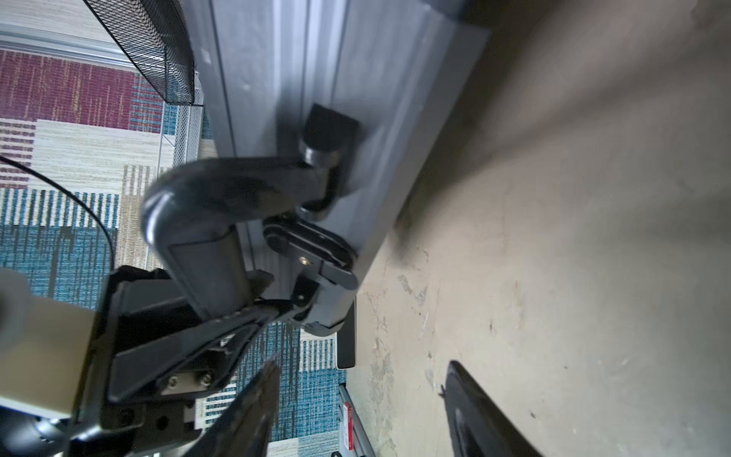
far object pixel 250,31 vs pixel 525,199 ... pixel 525,199
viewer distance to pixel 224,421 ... 6.5 centimetres
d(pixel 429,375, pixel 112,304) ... 26.1 centimetres
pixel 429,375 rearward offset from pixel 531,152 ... 9.9 centimetres
